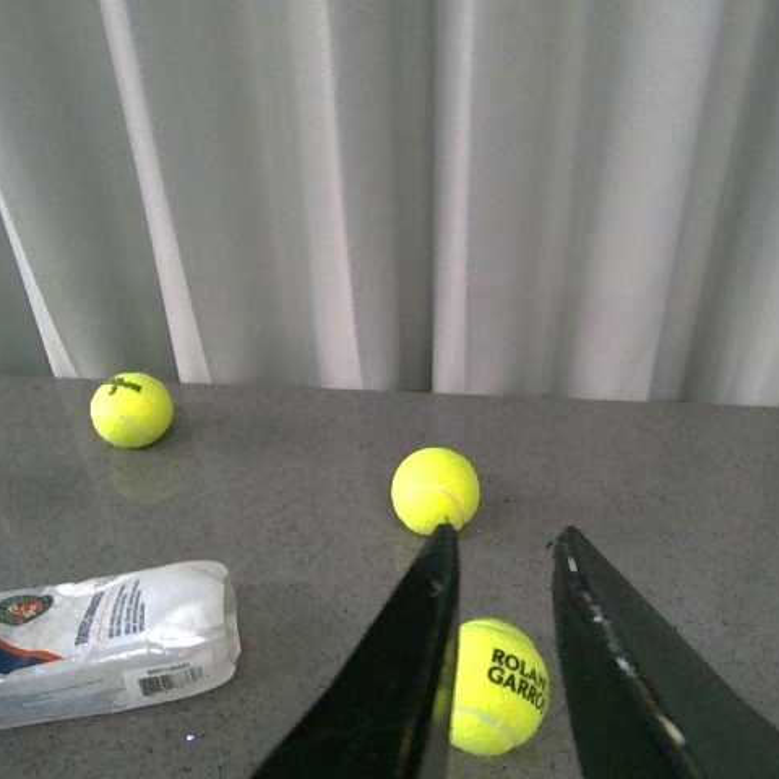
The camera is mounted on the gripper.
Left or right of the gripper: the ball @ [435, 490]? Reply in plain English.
left

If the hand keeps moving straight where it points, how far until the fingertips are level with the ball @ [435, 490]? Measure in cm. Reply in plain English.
It's 29.7 centimeters.

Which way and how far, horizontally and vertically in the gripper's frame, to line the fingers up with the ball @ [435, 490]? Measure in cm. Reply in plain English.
It's 1.1 centimeters to the left and 22.5 centimeters down.

